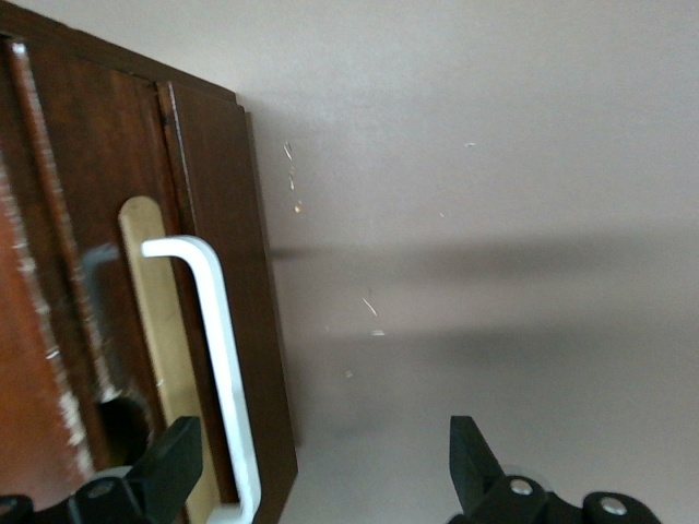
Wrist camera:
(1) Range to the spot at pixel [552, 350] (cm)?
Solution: 34.4
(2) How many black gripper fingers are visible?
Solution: Two
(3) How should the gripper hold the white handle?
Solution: Close the jaws around the long middle part of the bar and pull gently.
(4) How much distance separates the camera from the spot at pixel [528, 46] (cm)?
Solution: 29.3
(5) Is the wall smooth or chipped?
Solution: The wall is chipped, with several small marks in its surface.
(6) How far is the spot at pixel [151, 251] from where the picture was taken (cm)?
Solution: 19.8
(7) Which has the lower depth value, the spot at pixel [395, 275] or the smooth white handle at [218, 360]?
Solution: smooth white handle at [218, 360]
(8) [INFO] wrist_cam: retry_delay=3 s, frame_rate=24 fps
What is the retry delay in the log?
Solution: The retry delay is 3 s.
